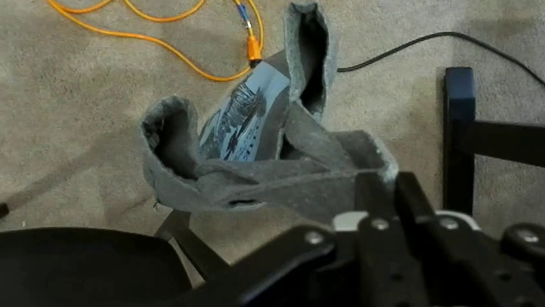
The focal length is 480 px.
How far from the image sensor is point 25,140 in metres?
1.160

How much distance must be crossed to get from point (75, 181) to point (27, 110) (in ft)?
0.638

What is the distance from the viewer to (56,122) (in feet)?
3.823

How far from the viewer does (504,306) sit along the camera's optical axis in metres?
0.086

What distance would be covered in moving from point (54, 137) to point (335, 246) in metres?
1.174

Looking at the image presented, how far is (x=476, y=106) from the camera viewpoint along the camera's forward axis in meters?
1.332

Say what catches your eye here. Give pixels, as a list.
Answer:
- bag [301,188]

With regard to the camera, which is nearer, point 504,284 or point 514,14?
point 504,284

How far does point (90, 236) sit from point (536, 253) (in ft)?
2.509

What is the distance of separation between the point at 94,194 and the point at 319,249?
1.176 metres

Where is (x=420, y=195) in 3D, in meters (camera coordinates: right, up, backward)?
(0.046, -0.013, -0.145)

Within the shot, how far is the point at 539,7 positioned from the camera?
1329 mm

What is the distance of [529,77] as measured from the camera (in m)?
1.348

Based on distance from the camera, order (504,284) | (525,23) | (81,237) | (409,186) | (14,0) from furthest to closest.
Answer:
(525,23)
(14,0)
(81,237)
(409,186)
(504,284)

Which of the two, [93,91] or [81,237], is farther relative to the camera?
[93,91]

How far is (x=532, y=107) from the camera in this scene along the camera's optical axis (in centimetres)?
135.9

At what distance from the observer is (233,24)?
1201 millimetres

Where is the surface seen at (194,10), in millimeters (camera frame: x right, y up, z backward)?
(-188, 348, -1182)
